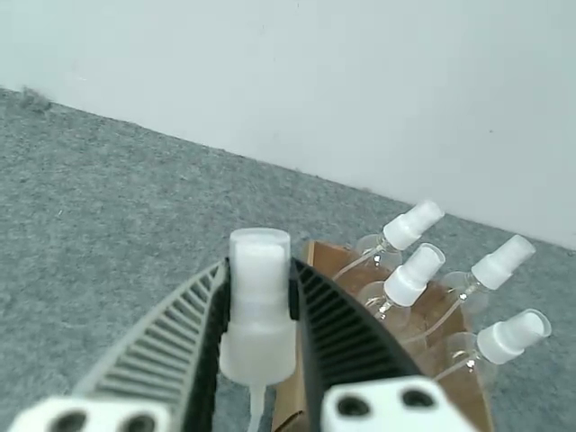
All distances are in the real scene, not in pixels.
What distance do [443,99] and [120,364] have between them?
1.447 feet

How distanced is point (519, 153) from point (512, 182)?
0.139 ft

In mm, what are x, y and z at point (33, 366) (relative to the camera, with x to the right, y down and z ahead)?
(-169, 97, 270)

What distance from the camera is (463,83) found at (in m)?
0.427

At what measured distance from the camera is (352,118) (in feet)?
1.532

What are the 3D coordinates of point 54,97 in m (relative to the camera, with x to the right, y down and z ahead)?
(-0.266, -0.140, 0.465)

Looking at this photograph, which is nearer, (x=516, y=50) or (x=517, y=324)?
(x=517, y=324)

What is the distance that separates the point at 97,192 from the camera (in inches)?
15.55

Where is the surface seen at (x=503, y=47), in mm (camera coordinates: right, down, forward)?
(211, -169, 398)

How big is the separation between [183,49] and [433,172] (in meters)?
0.323

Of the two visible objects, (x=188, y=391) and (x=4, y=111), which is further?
(x=4, y=111)

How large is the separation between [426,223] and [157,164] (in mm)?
288

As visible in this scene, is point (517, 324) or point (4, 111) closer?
point (517, 324)

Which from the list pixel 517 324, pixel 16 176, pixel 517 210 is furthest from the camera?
pixel 517 210

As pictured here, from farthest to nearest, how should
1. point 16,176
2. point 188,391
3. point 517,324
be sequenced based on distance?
point 16,176
point 517,324
point 188,391

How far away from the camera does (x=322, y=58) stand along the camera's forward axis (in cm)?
42.1

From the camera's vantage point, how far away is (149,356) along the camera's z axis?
0.090 metres

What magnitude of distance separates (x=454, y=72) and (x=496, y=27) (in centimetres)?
5.2

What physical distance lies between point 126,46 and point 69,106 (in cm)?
10.8

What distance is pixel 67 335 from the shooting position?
0.292 m

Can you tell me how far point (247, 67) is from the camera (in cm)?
43.1

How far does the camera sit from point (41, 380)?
26.6cm

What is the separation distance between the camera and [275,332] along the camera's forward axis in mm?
134
